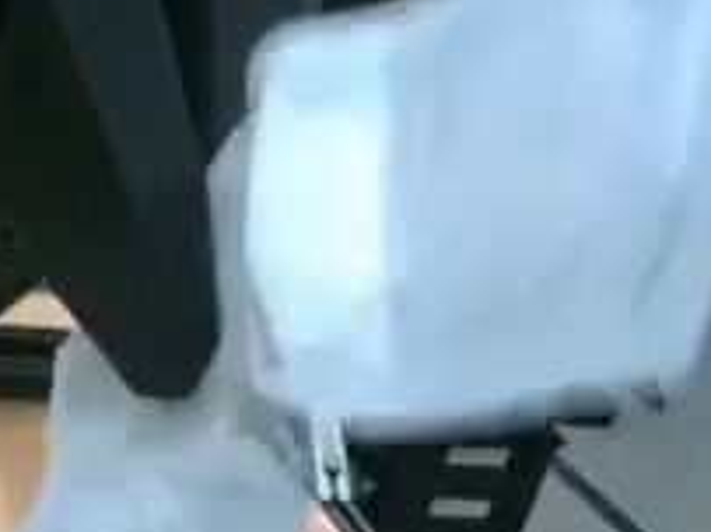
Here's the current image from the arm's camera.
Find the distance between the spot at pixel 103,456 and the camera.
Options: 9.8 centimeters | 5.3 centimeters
9.8 centimeters
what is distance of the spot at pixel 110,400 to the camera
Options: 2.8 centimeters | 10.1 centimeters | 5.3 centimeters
10.1 centimeters
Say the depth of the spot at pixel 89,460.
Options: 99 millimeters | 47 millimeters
99 millimeters
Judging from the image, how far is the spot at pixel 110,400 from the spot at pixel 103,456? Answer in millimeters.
5 millimeters
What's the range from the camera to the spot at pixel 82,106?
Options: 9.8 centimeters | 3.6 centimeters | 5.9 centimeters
9.8 centimeters
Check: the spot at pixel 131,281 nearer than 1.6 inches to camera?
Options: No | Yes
No
